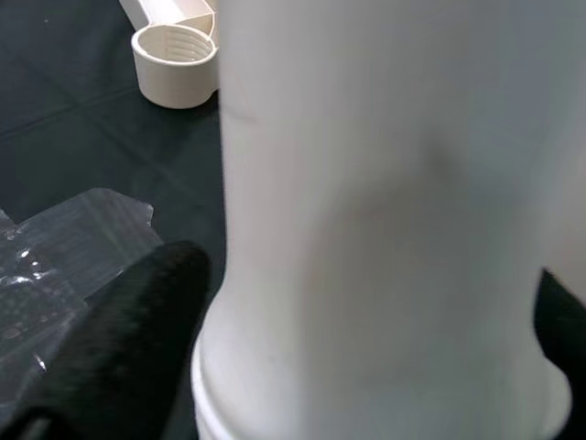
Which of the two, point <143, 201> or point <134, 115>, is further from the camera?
point <134, 115>
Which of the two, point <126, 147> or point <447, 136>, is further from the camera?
point <126, 147>
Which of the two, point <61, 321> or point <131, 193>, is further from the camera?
point <131, 193>
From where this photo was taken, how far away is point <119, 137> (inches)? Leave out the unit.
8.9
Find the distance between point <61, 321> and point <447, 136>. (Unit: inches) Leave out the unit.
6.4
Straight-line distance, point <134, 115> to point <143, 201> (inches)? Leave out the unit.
3.0
